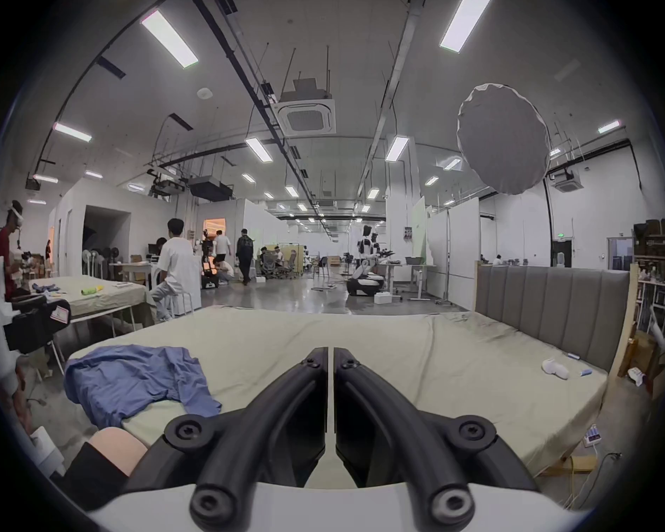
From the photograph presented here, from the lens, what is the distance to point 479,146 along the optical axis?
1106mm

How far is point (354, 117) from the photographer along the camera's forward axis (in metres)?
5.162

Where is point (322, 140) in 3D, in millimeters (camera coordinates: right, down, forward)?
(-347, -4685, 6526)

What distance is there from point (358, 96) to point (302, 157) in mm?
4065

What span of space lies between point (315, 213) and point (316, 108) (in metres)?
6.014

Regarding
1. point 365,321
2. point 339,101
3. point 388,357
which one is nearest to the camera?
point 388,357

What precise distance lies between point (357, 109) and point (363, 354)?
6474mm

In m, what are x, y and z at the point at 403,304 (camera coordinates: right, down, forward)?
(1.313, 0.713, 3.529)

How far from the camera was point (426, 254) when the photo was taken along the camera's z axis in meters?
3.767

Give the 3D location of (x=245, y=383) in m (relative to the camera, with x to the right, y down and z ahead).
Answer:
(-0.248, 0.335, 0.472)

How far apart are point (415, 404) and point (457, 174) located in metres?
10.508

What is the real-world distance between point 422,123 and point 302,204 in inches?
230.41

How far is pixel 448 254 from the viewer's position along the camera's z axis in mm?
3413

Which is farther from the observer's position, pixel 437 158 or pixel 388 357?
pixel 437 158

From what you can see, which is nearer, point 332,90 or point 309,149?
point 332,90

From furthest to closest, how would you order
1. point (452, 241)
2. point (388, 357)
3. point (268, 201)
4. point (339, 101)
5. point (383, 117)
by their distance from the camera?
point (268, 201), point (339, 101), point (383, 117), point (452, 241), point (388, 357)

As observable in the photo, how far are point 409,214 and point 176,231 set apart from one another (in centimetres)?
634.2

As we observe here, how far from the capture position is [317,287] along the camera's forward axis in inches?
213.97

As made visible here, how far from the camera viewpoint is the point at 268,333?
902 mm

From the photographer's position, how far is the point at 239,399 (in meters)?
0.397

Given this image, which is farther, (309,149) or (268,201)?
(268,201)

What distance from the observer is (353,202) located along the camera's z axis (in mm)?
8796

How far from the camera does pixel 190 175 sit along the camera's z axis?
6.096m
